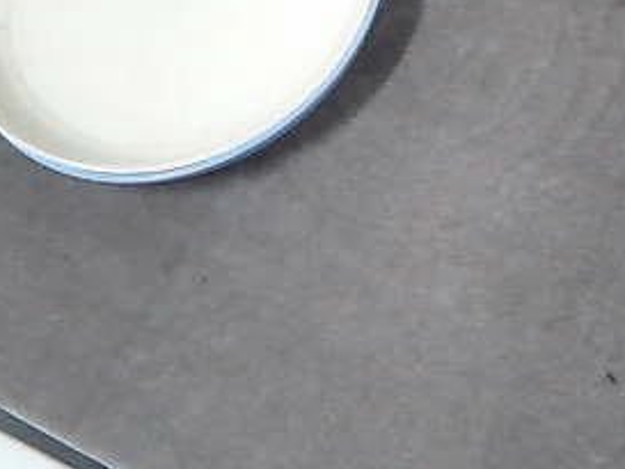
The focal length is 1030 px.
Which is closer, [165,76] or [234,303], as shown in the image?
[234,303]

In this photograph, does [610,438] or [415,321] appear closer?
[610,438]

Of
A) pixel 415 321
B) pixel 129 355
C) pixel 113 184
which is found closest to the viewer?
pixel 415 321

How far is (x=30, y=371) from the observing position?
0.426 m

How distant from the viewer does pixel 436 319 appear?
388 millimetres

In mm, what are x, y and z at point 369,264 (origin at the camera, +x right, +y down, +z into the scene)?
(22, 12, 402)

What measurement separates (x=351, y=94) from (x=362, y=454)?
0.149 m

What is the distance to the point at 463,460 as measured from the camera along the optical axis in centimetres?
36.7

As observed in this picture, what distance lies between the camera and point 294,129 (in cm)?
43.5

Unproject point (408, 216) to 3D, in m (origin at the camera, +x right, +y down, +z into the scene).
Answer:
(0.038, -0.007, 0.405)

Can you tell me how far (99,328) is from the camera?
0.424 metres

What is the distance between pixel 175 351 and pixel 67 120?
0.118 metres

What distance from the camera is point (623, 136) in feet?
1.293

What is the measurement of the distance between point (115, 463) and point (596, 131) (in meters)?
0.225

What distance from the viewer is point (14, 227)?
0.455 metres

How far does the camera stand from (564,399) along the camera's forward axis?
1.201 ft

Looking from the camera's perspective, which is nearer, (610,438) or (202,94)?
(610,438)

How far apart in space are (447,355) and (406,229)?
53 mm

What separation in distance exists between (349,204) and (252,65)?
0.077 metres

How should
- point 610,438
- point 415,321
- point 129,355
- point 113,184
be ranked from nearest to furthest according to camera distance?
point 610,438 < point 415,321 < point 129,355 < point 113,184

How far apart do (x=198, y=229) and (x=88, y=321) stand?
2.32 inches

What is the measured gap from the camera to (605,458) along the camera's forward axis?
0.355 metres

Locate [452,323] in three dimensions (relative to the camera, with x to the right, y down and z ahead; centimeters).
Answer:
(5.2, 3.3, 38.6)
